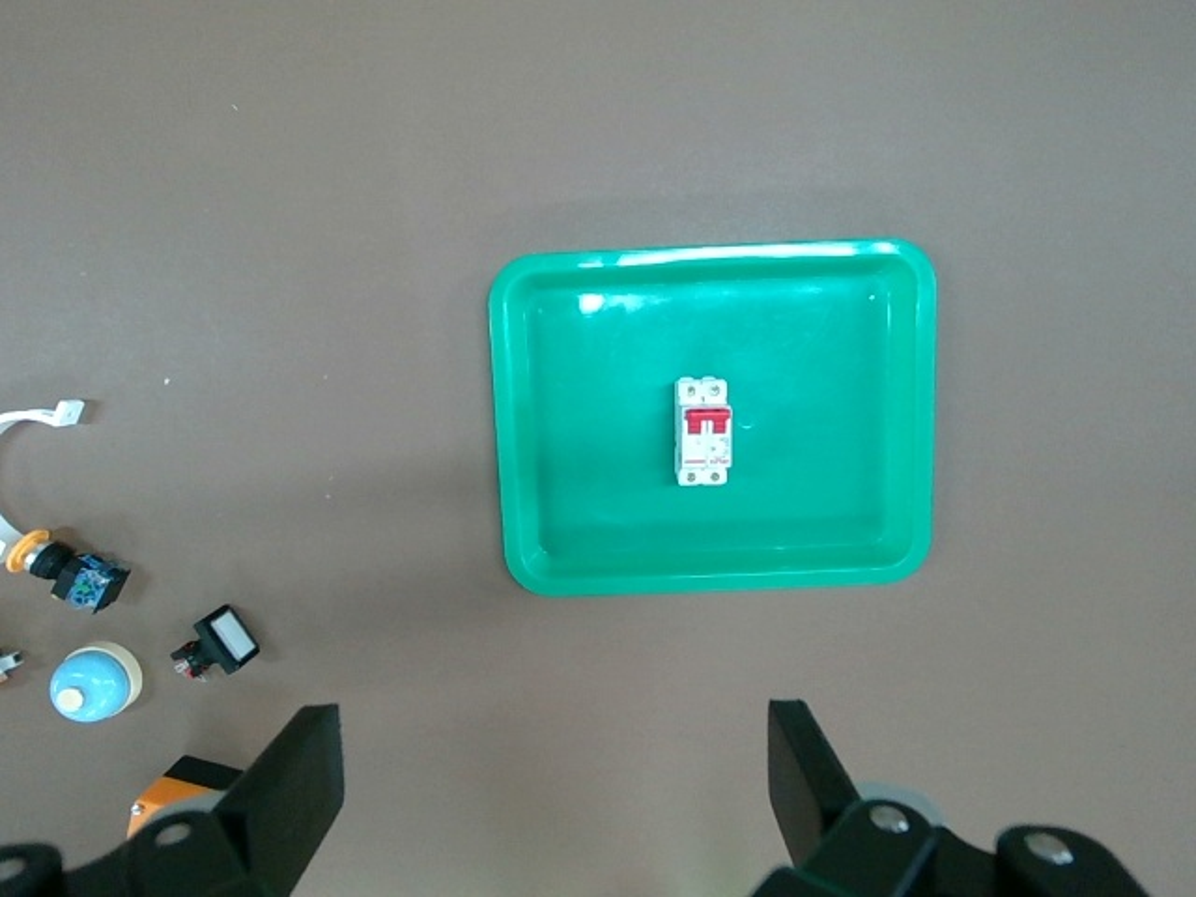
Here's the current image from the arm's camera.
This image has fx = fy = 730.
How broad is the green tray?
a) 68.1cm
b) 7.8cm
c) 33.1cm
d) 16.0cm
c) 33.1cm
